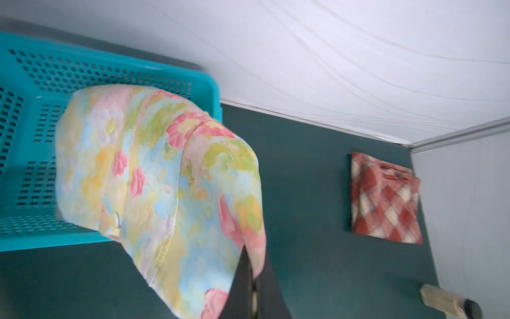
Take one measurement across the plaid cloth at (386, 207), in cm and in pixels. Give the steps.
Actual span: about 22.0 cm
Edges: (386, 162), (386, 239)
Apparent span = 239 - 162 = 77 px
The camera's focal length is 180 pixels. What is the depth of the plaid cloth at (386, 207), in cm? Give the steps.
Distance = focal length * actual span / apparent span = 180 * 22.0 / 77 = 51.4 cm
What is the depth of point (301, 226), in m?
0.446
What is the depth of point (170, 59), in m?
0.334
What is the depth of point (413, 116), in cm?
50.2
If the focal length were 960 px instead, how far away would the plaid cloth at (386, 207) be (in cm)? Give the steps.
Distance = focal length * actual span / apparent span = 960 * 22.0 / 77 = 274.3 cm
